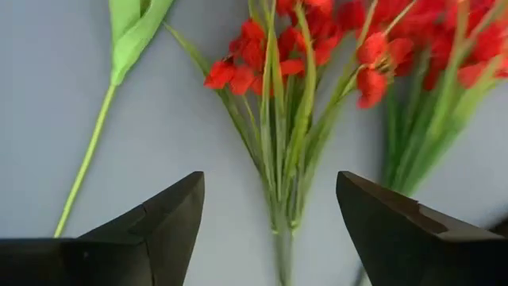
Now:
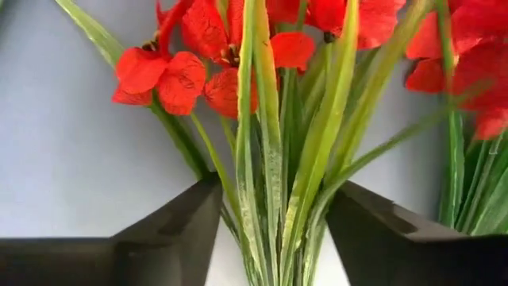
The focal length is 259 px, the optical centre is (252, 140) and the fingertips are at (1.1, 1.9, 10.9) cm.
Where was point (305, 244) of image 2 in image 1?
[298, 172]
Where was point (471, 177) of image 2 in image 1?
[400, 142]
